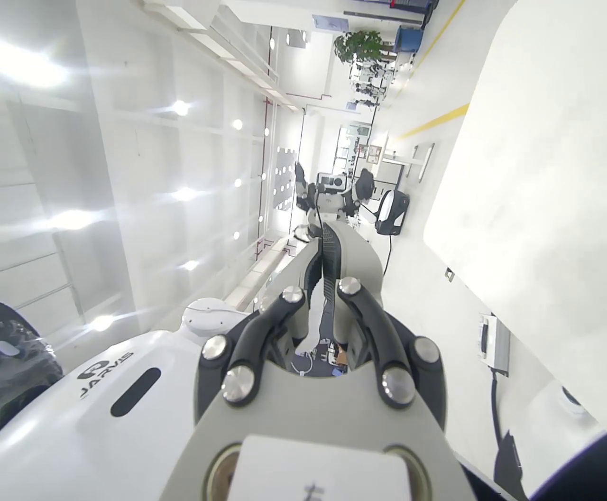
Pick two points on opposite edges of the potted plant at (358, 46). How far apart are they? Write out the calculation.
True size ≈ 110.7 cm
Opposite edges: (334, 48), (386, 44)
Size in the image = sqrt((386 - 334)^2 + (48 - 44)^2) = 52 px
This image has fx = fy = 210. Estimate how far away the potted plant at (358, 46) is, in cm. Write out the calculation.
Distance = focal length * true size / size in the image = 210 * 110.7 / 52 = 447.1 cm
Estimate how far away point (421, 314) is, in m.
1.96
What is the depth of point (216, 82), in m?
5.54
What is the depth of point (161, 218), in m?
4.81
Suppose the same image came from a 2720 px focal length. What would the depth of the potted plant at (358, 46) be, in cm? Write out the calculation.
Distance = focal length * true size / size in the image = 2720 * 110.7 / 52 = 5790.5 cm
